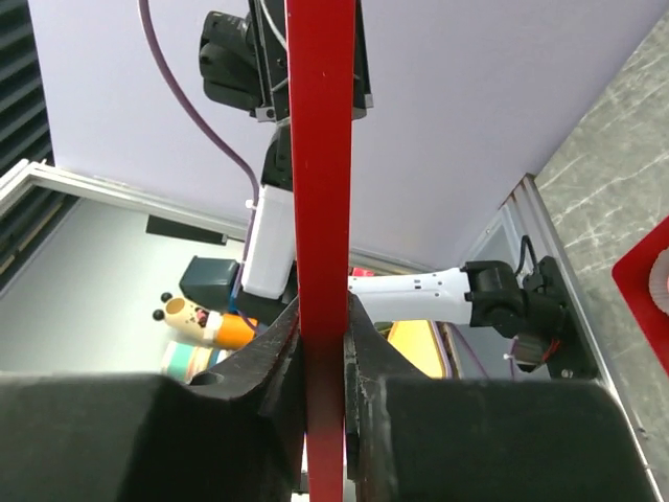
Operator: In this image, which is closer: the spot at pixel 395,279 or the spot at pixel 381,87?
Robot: spot at pixel 395,279
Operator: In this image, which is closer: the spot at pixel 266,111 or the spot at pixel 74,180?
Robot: spot at pixel 266,111
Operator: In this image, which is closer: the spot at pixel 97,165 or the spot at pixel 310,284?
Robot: spot at pixel 310,284
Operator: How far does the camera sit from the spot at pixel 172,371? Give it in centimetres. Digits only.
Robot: 255.0
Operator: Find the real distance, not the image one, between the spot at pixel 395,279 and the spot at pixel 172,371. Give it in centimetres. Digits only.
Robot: 240.3
